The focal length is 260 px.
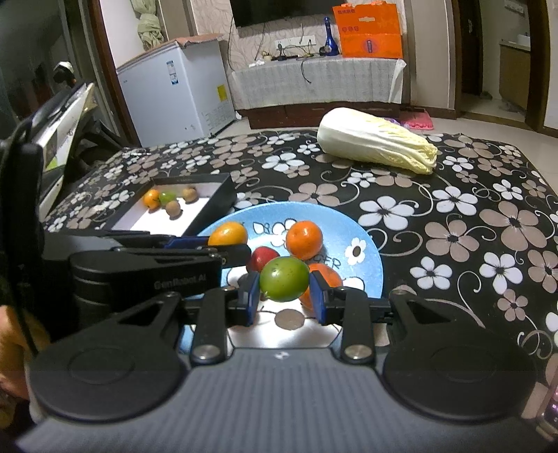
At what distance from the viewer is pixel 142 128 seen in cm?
205.7

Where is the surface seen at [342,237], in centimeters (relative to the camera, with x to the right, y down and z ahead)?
(6.1, 2.4, 26.6)

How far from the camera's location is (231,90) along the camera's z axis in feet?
7.191

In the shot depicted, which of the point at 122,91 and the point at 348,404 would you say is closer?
the point at 348,404

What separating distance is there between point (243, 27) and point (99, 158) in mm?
1598

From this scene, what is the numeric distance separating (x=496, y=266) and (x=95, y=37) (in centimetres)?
283.2

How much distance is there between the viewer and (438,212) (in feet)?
0.971

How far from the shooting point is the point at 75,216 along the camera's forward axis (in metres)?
0.478

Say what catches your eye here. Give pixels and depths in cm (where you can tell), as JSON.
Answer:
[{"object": "round green fruit", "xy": [284, 278], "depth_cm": 13.8}, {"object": "dark red fruit", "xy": [262, 259]}]

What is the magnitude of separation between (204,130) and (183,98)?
31.6cm

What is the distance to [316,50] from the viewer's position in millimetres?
1791

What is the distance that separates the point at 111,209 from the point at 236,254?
0.426m

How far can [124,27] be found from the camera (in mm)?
1632

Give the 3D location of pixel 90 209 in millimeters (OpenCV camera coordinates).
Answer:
(-454, -12, 486)

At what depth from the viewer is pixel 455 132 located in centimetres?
152.9

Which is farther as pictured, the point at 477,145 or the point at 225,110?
the point at 225,110

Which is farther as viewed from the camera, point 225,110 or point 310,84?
point 225,110

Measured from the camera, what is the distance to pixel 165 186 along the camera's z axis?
42.6cm
